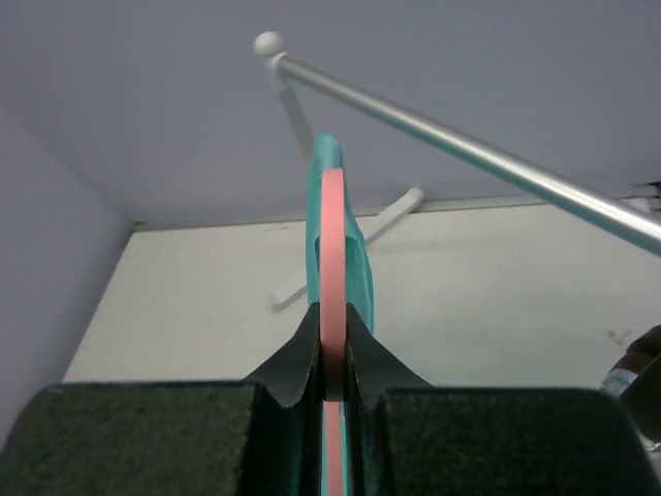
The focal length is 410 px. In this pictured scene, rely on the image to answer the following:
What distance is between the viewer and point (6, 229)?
0.78 meters

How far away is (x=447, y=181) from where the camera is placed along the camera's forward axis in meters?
0.80

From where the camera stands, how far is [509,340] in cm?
63.6

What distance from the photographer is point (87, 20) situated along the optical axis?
0.61 meters

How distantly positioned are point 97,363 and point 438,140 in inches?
32.64

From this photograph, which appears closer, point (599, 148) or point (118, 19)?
point (118, 19)

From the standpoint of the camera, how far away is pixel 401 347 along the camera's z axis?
0.68 metres

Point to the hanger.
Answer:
[333,238]

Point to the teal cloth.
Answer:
(356, 258)

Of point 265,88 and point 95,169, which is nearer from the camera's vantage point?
point 265,88

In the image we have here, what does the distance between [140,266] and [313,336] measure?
3.130ft

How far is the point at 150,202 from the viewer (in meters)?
0.97

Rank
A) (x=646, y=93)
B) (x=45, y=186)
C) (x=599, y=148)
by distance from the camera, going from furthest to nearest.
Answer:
1. (x=45, y=186)
2. (x=599, y=148)
3. (x=646, y=93)

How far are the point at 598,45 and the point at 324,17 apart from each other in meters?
0.38

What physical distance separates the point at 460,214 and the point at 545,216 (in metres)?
0.15

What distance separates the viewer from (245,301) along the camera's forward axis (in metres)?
0.81

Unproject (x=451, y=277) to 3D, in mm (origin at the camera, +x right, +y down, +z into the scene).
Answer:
(201, 41, 722)

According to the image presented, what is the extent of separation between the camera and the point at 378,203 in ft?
2.87

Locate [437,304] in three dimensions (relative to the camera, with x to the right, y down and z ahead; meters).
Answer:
(0.170, 0.086, 0.701)
